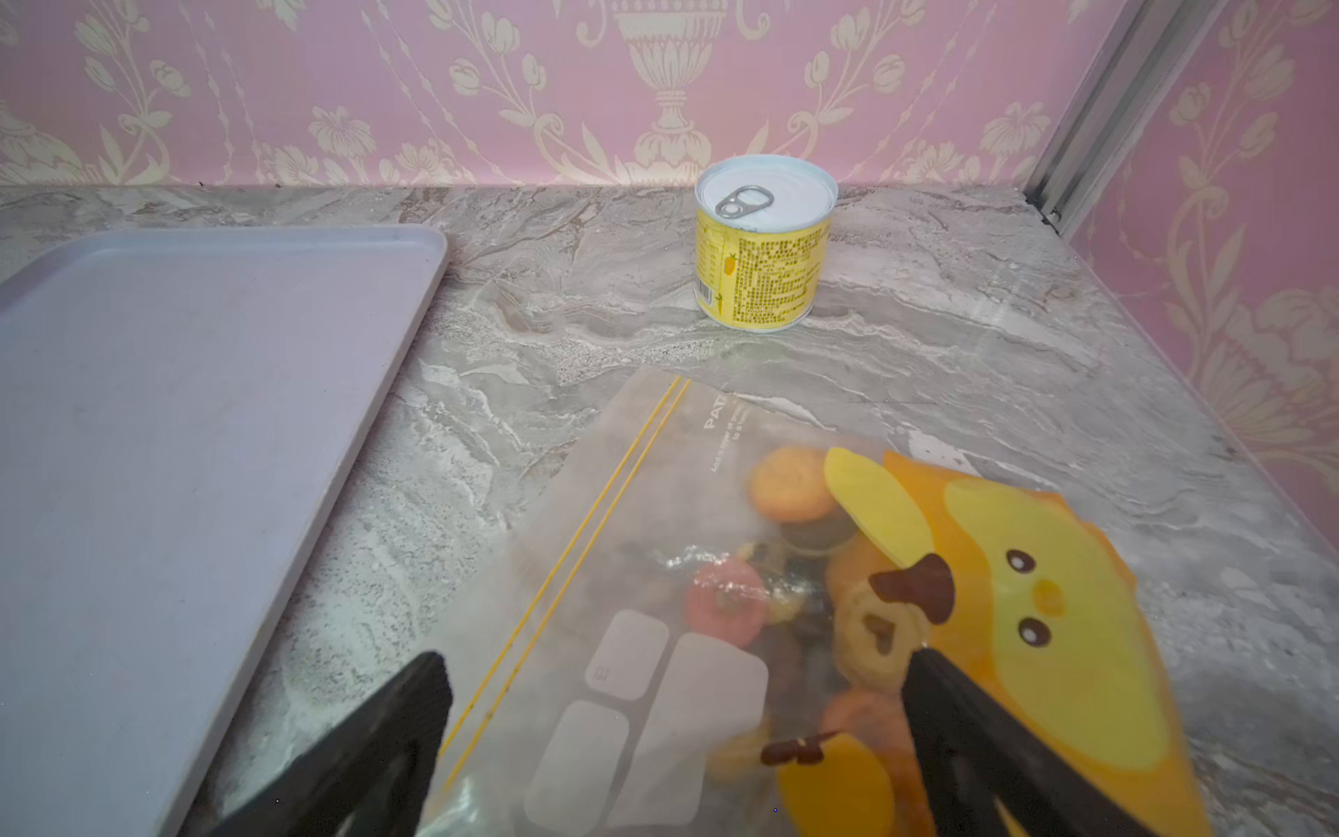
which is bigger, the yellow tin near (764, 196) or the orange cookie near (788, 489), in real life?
yellow tin
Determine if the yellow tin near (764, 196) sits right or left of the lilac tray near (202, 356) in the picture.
right
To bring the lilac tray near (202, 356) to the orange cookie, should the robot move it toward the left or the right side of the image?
right
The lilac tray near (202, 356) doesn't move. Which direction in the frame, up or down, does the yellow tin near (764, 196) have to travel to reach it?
down
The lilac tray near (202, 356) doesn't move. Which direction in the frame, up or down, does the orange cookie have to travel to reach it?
up
